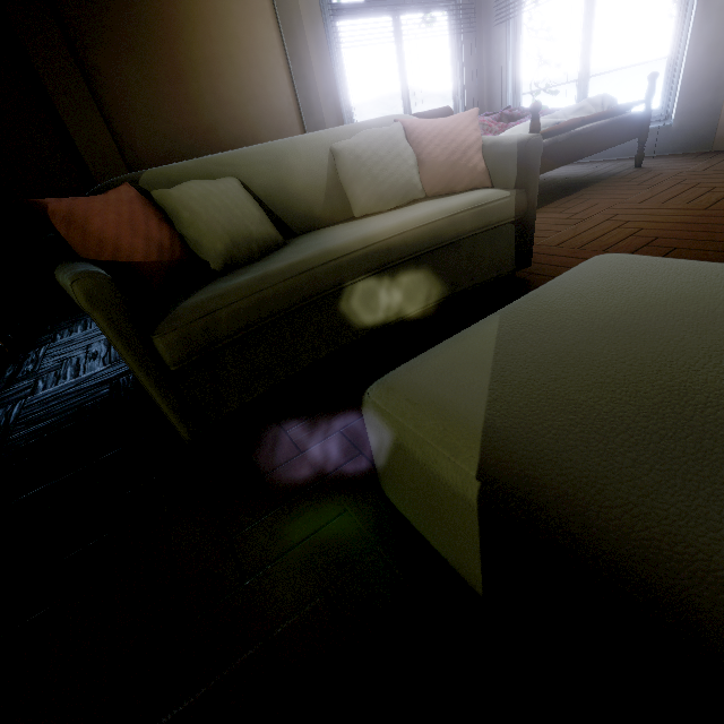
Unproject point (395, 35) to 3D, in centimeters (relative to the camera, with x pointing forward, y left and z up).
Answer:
(403, -37, 363)

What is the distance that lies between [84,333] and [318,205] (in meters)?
2.28

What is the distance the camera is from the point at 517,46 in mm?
4613

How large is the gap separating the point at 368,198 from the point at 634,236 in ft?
5.29

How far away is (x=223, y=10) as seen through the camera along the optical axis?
11.0 ft

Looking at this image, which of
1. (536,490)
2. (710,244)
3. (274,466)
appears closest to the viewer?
(536,490)

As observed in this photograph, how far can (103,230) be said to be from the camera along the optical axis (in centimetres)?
115

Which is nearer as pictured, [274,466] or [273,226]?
[274,466]

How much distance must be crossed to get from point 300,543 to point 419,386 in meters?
0.52

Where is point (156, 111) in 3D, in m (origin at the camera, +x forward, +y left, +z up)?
(3.33, 1.89, 2.31)

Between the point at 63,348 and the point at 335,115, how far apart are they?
3.68 m

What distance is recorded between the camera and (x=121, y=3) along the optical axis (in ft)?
9.78

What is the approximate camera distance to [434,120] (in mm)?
1840

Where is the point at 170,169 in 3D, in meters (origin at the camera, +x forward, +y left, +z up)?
(1.49, 0.79, 0.79)

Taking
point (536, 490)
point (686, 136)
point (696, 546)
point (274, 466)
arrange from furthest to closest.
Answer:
point (686, 136), point (274, 466), point (536, 490), point (696, 546)

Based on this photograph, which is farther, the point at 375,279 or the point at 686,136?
the point at 686,136

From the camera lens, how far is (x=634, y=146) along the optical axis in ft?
13.3

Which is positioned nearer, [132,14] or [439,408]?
[439,408]

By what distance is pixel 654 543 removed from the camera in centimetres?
39

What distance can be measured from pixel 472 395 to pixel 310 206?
56.4 inches

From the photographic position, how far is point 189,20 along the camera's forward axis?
3242 mm

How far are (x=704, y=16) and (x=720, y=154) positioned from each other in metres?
1.20

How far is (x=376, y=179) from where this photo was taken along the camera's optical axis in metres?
1.75
